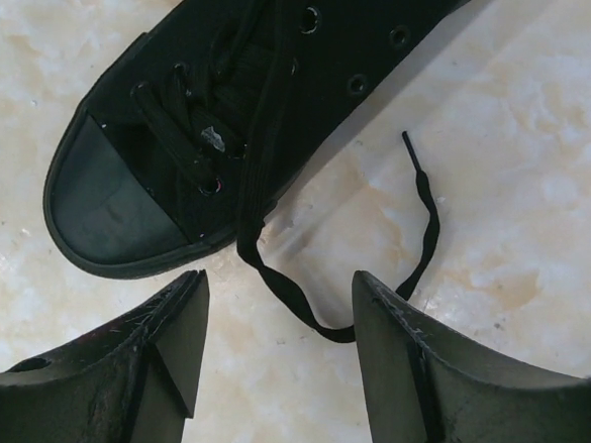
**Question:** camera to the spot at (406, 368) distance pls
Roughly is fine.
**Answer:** Approx. 8 centimetres.

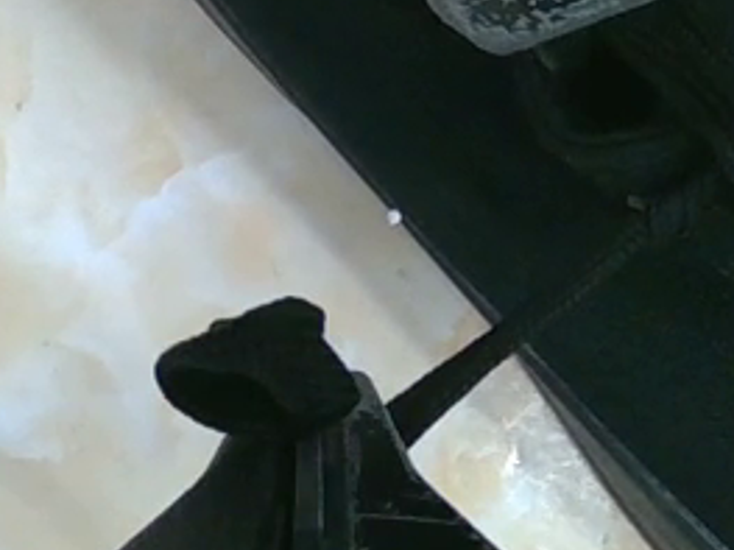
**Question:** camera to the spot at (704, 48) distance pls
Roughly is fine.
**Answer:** Approx. 15 centimetres.

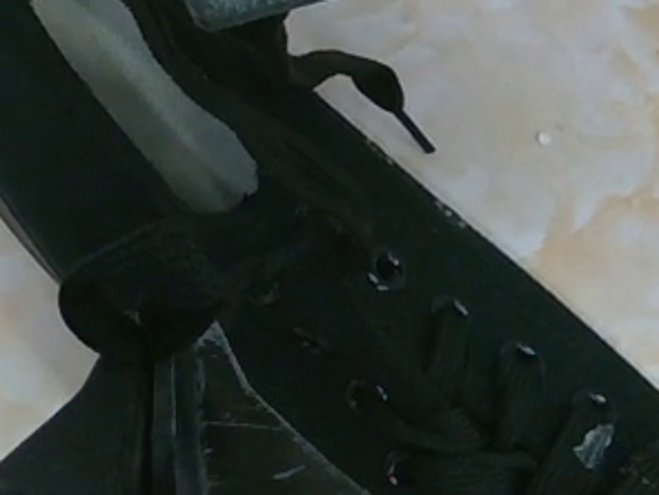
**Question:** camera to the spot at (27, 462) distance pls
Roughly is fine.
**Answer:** Approx. 9 centimetres.

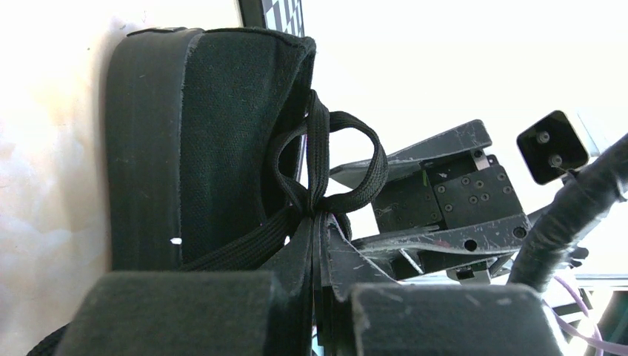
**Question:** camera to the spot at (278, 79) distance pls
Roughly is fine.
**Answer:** Approx. 13 centimetres.

